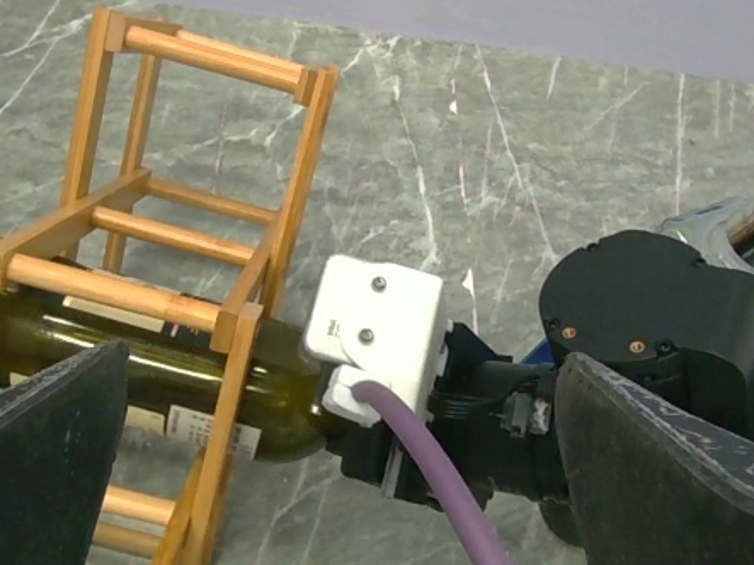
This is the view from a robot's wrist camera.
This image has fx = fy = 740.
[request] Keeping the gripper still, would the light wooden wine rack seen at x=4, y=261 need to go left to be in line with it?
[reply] no
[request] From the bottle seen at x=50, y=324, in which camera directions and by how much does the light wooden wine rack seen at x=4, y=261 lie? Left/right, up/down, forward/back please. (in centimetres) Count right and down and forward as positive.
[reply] -0.9, -2.9, -2.5
